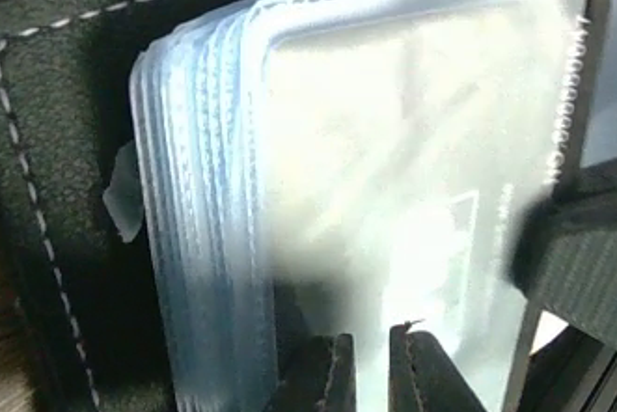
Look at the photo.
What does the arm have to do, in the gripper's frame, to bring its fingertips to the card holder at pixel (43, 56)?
2.9 centimeters to the left, 4.9 centimeters up, 1.2 centimeters back.
